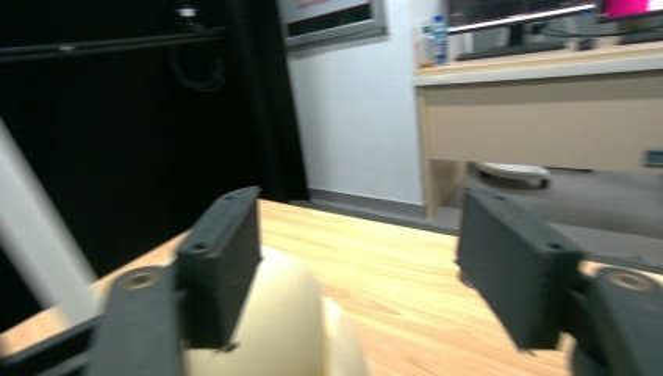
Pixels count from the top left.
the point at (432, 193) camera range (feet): 5.7
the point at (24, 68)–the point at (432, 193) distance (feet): 5.6
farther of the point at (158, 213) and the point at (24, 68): point at (158, 213)
